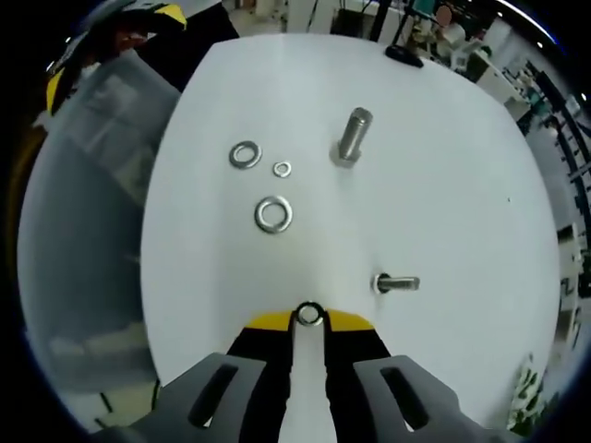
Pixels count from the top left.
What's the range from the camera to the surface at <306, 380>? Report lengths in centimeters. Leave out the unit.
14.0
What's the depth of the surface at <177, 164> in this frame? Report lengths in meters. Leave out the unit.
0.190
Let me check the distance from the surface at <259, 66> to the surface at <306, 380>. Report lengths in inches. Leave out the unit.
17.2
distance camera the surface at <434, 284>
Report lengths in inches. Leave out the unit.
6.7
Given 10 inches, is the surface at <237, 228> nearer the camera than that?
Yes
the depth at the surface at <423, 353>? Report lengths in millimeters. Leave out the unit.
149
